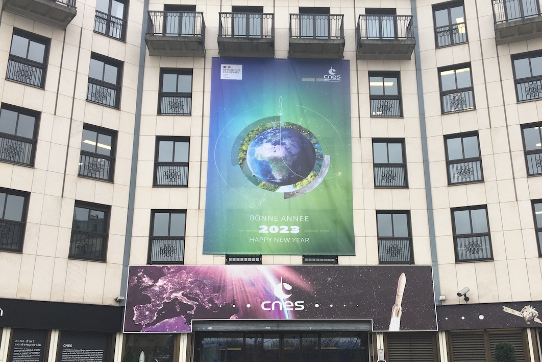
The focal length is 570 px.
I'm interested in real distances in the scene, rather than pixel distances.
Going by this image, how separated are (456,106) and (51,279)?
1740 cm

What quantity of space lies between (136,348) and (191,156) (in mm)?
7882

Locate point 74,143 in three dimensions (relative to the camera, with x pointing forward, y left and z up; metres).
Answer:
(22.75, 7.60, 1.42)

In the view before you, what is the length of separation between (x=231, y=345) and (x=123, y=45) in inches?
529

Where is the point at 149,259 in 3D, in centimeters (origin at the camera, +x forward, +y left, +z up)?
(2277, 477, -311)

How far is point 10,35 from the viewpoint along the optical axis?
22.7 metres

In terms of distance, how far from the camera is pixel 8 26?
74.6 ft

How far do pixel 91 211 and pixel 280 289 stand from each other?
7961 mm

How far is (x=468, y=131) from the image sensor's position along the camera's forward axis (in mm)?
23579

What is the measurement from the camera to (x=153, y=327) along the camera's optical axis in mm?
21655

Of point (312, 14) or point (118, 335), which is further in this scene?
point (312, 14)

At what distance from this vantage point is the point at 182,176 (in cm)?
2385

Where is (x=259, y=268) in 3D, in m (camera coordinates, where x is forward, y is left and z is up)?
(22.35, 0.46, -3.42)

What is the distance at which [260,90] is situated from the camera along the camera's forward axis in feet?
81.8

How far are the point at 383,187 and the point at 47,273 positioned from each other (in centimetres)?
1326

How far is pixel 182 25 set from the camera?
2567 cm

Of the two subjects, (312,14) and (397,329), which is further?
(312,14)

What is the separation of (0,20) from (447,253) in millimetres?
19411

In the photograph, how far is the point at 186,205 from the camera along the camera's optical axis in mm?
23281

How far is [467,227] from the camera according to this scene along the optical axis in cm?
2269
